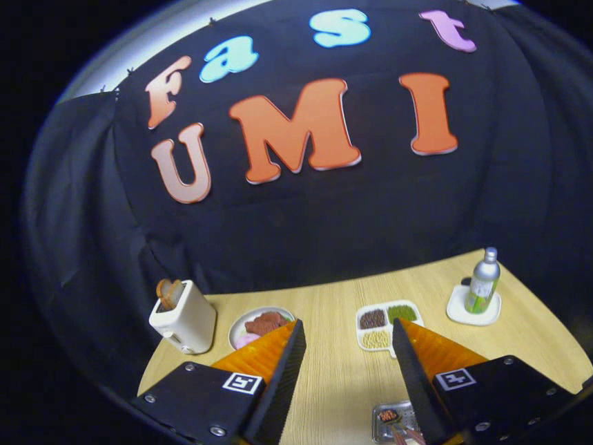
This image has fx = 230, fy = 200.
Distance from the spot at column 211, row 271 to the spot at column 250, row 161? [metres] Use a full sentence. The distance of the spot at column 250, row 161 from the spot at column 211, row 271 is about 0.558 m.
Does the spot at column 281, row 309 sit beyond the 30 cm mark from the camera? yes
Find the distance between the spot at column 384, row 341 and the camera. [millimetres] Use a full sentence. The camera is separated from the spot at column 384, row 341 by 392 mm.
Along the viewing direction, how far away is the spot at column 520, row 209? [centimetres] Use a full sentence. The range from the camera to the spot at column 520, row 209 is 47.5 cm.
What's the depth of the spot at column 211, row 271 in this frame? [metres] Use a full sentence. In camera coordinates, the spot at column 211, row 271 has a depth of 0.904 m.
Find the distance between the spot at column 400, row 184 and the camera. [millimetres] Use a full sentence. The spot at column 400, row 184 sits 566 mm from the camera.
